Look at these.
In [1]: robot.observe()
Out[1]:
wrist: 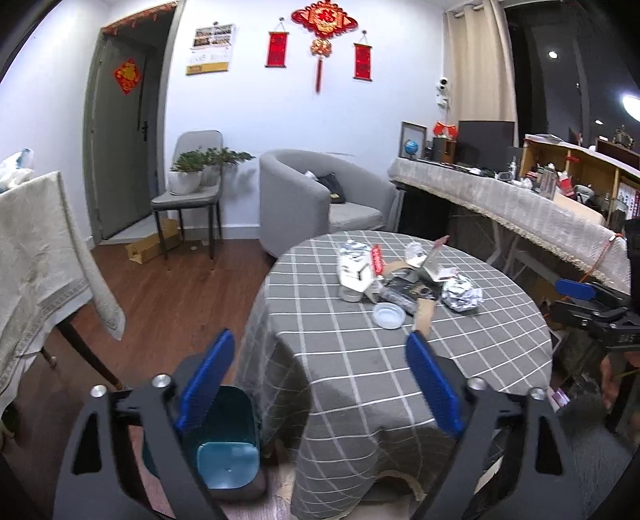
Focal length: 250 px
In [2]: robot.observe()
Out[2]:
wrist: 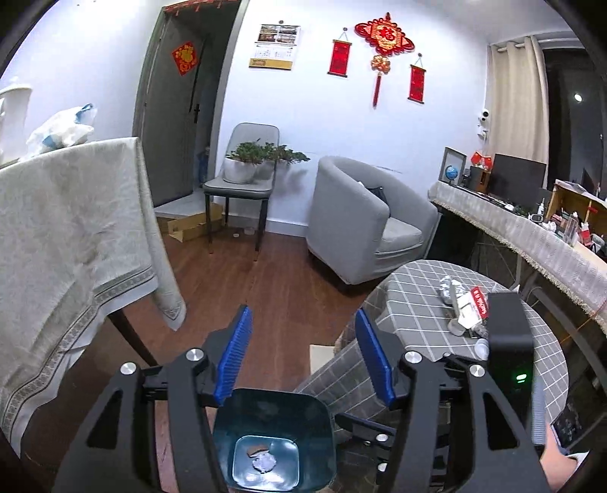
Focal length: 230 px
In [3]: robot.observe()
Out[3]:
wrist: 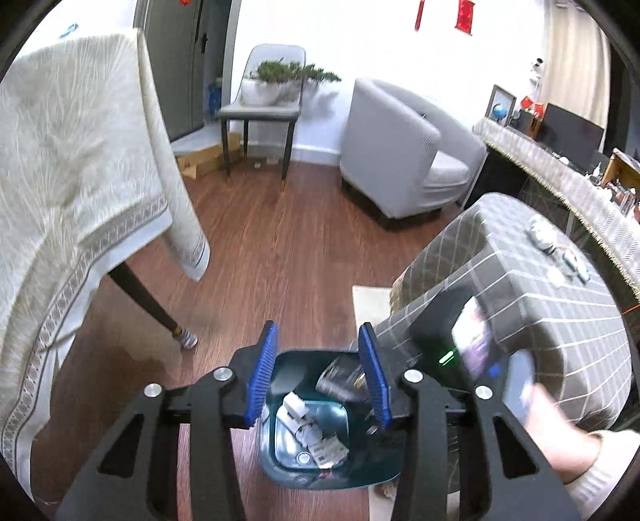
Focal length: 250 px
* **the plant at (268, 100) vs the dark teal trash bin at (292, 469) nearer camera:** the dark teal trash bin
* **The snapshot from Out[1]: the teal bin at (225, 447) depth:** 504 millimeters
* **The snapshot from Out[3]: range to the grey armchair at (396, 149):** 894 millimeters
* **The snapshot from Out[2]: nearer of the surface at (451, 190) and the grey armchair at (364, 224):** the grey armchair at (364, 224)
